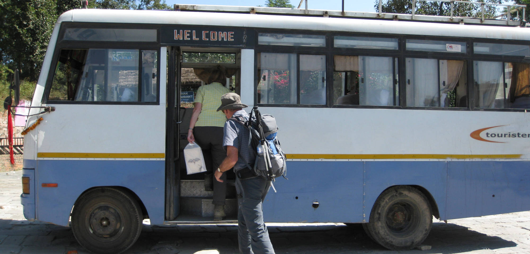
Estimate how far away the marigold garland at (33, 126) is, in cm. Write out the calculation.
Edge pixels: (21, 135), (42, 118)
Actual size ≈ 33.9 cm
Size in the image = √((42 − 21)² + (135 − 118)²) = 27 px
Focal length ≈ 400 px
Distance from the camera = focal length × actual size ÷ size in the image = 400 × 33.9 ÷ 27 = 502.2 cm
